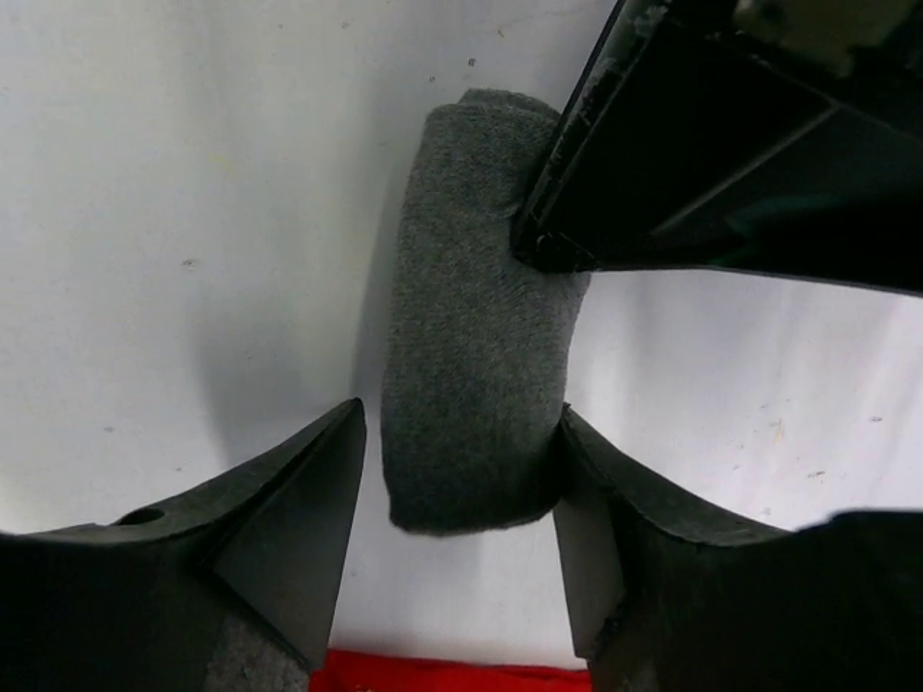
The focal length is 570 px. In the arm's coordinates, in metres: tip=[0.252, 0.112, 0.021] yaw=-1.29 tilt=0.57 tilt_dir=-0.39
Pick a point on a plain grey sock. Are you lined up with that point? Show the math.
Plain grey sock: at (469, 389)
Spot straight below the gripper: (453, 413)
Offset right in the image ~ -0.004 m
Offset up in the image ~ 0.020 m
Image right, in the arm's axes = (cos(yaw), sin(yaw)) = (cos(-1.29), sin(-1.29)) = (0.277, -0.961)
Image up, in the arm's axes = (-sin(yaw), cos(yaw)) = (0.961, 0.277)
Move = offset right * image right + offset up * image up = -0.004 * (0.277, -0.961) + 0.020 * (0.961, 0.277) = (0.018, 0.009) m
Target = tip + move = (0.252, 0.112) + (0.018, 0.009) = (0.270, 0.121) m
Length of the move = sqrt(0.018**2 + 0.009**2) = 0.02012 m
Lined up (within 0.02 m)? 0.02012 >= 0.02, so no
